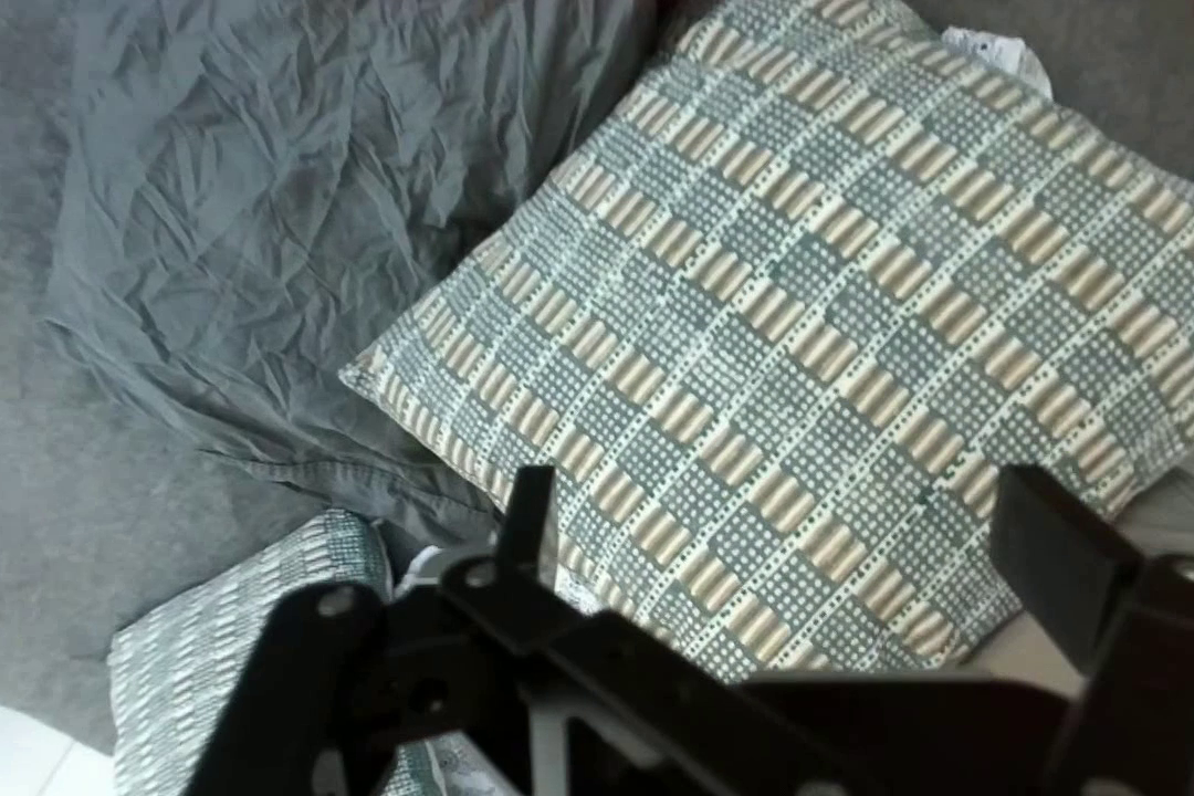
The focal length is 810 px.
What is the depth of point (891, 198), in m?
0.47
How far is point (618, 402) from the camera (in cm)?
50.6
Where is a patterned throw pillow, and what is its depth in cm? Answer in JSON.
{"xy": [847, 289], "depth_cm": 47.0}
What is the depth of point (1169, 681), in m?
0.09
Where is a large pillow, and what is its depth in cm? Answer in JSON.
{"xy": [316, 139], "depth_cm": 57.5}
